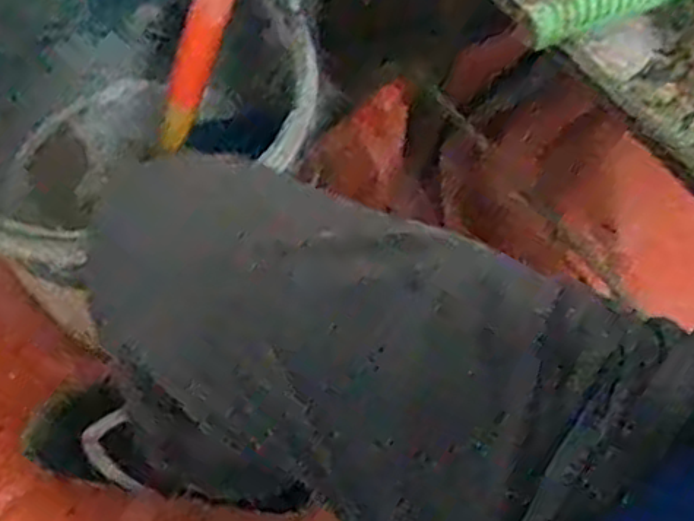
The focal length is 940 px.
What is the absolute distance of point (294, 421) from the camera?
0.826 metres

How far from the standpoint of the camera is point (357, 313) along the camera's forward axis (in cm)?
79.0

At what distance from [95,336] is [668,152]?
51.8cm

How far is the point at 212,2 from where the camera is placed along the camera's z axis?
0.803 m

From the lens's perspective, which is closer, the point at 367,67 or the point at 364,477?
the point at 364,477

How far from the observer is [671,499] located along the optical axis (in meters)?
0.611

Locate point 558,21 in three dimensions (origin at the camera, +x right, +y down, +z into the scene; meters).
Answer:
(0.141, -0.159, 0.627)

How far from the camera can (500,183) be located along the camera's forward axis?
98.1 centimetres

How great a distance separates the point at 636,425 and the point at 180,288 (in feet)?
1.348

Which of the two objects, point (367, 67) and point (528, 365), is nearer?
point (528, 365)

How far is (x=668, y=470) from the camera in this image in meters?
0.609

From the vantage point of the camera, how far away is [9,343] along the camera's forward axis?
86.2 cm

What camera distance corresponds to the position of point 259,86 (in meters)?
0.946

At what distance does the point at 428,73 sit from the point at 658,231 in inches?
11.68

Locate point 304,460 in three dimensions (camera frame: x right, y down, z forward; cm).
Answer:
(-3.7, 17.7, 82.5)

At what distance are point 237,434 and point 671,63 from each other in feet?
1.551

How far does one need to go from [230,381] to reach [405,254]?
0.205 meters

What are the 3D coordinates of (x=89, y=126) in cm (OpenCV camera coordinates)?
(-24.9, -13.0, 92.4)

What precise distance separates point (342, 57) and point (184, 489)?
43.3 centimetres

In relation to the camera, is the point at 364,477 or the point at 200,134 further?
the point at 200,134

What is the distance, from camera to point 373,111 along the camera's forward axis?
0.948 m

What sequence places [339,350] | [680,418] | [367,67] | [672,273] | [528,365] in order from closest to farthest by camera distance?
[680,418] → [528,365] → [339,350] → [367,67] → [672,273]

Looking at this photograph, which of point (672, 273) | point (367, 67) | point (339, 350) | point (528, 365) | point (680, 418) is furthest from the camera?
point (672, 273)
